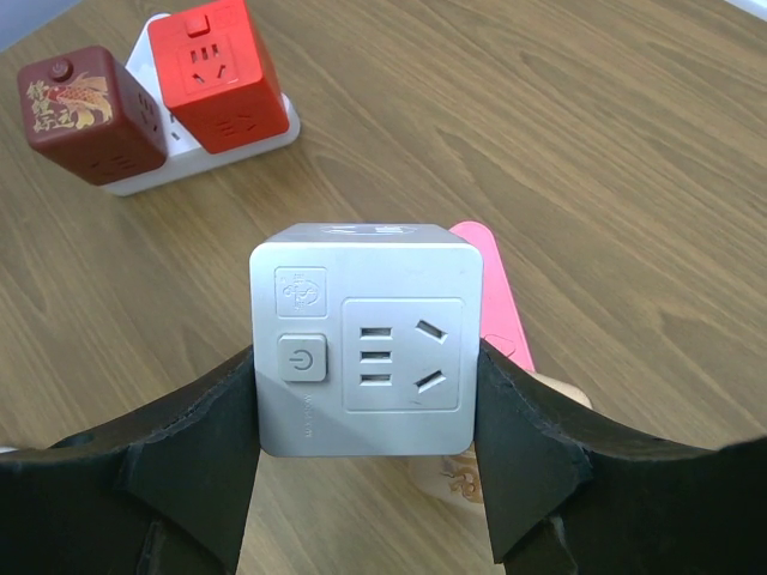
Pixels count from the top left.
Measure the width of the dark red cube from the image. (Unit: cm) I'd estimate 8 cm.
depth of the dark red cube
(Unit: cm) Depth: 26 cm.
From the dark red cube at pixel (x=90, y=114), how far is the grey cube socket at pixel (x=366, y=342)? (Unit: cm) Looks like 24 cm.
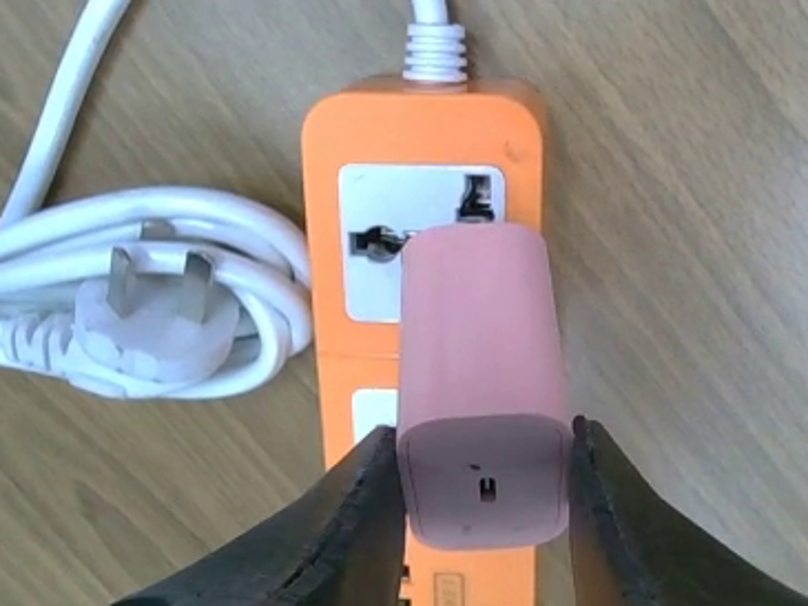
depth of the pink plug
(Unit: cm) Depth: 14 cm.
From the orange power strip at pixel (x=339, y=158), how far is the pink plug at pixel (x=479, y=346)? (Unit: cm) Looks like 6 cm.
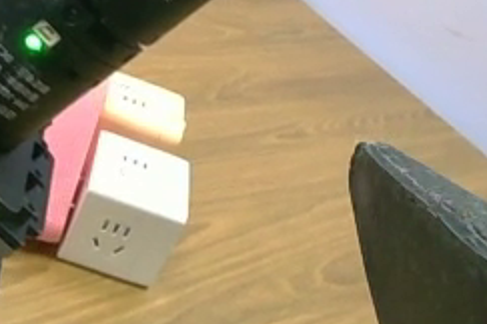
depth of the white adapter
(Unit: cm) Depth: 43 cm.
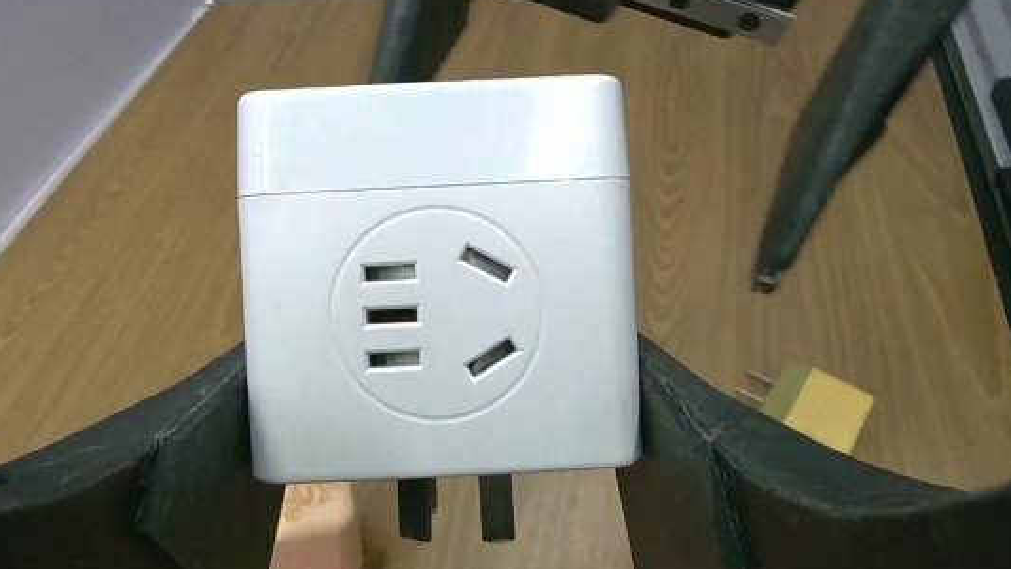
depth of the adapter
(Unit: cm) Depth: 11 cm.
